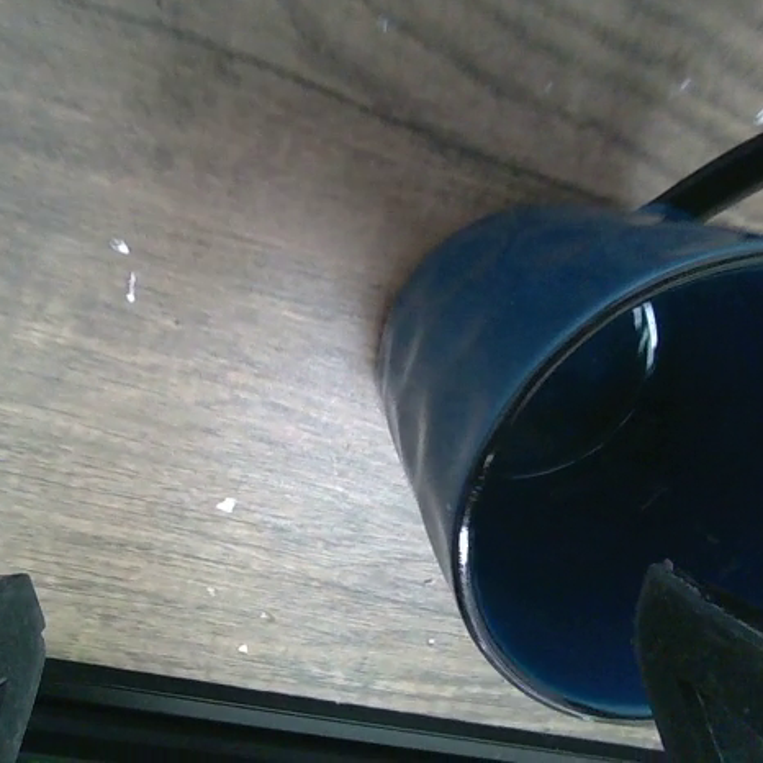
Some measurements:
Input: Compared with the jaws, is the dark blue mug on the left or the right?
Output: Relative to the gripper, the dark blue mug is on the right.
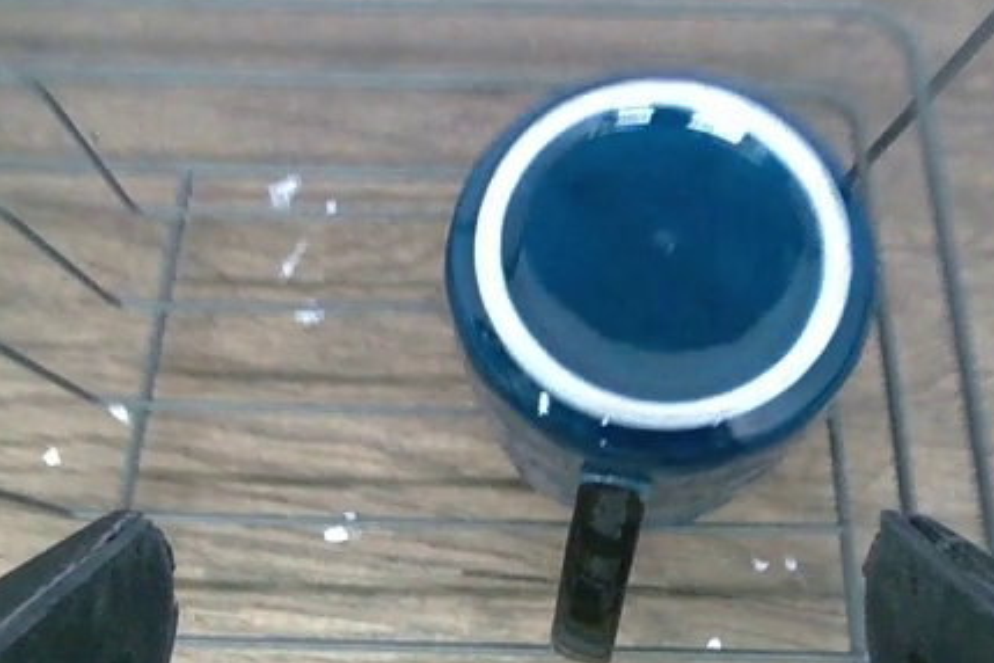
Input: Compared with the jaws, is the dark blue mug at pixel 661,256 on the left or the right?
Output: Relative to the gripper, the dark blue mug is on the right.
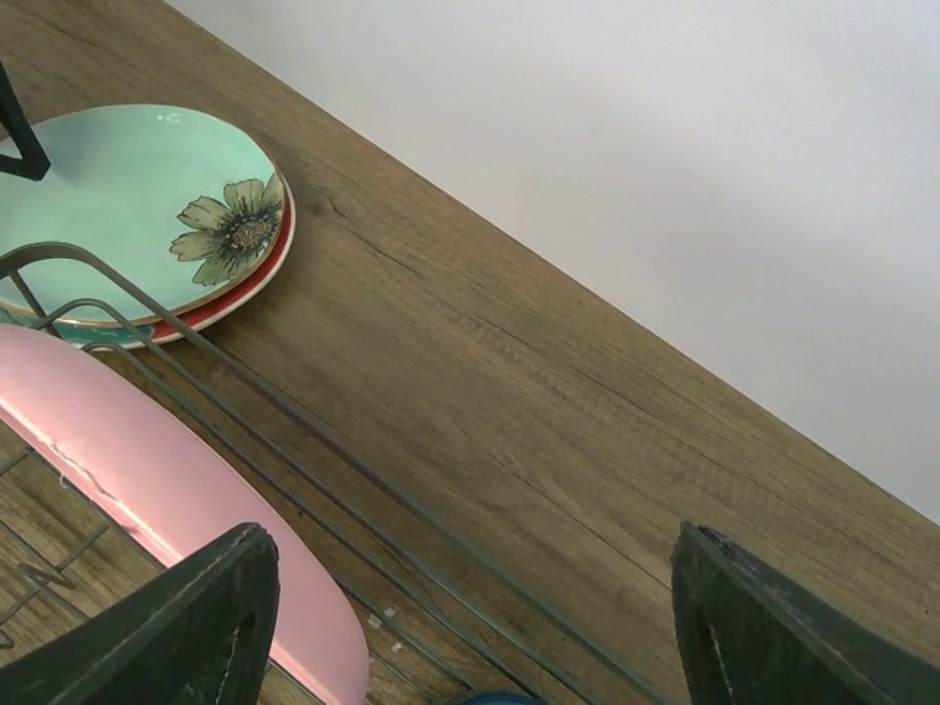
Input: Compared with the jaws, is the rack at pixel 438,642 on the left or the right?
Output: Relative to the gripper, the rack is on the left.
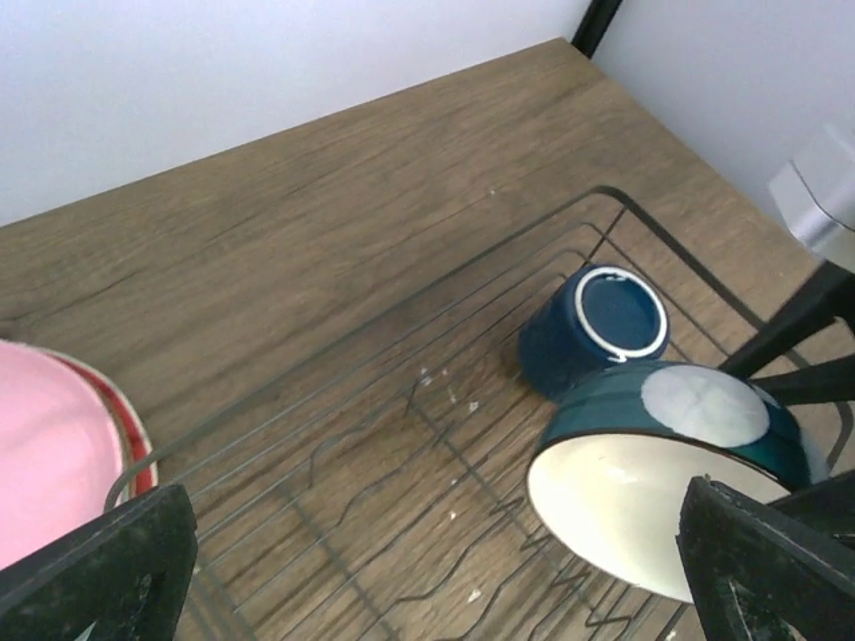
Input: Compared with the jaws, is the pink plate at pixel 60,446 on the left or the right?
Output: Relative to the gripper, the pink plate at pixel 60,446 is on the left.
